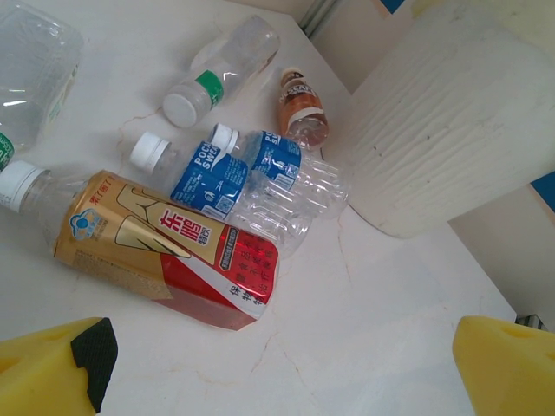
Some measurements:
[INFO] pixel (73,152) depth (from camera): 0.276 meters
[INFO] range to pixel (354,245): 0.418 meters
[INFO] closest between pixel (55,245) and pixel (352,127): pixel (55,245)
